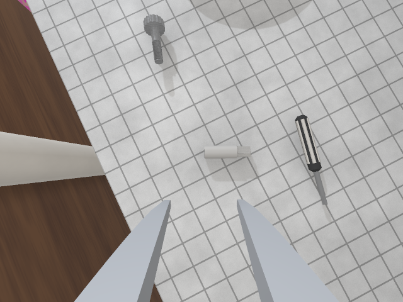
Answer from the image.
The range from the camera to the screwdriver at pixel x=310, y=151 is 19.2 centimetres.
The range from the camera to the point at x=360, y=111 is 20.9 centimetres.
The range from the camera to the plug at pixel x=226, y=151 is 19.2 centimetres.
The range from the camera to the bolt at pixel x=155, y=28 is 19.9 centimetres.
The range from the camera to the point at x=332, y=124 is 20.8 centimetres.
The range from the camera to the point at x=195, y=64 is 21.3 centimetres.
